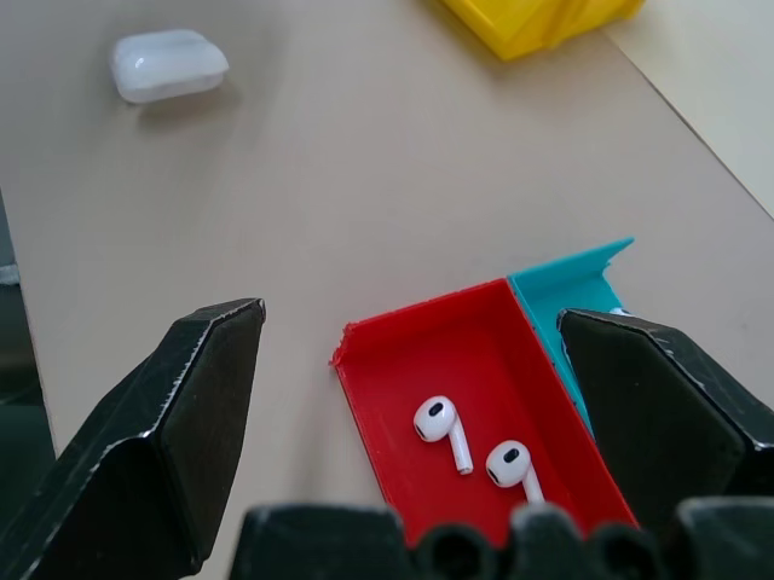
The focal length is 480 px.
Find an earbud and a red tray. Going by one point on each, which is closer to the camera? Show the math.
Earbud: pixel (509, 462), depth ≈ 18.3 cm
Red tray: pixel (466, 344), depth ≈ 20.6 cm
Depths: 18.3 < 20.6
Closer: earbud
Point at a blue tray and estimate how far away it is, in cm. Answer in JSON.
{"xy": [571, 280], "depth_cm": 22.6}
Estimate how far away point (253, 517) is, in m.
0.049
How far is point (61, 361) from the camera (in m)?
0.175
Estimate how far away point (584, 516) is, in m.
0.183
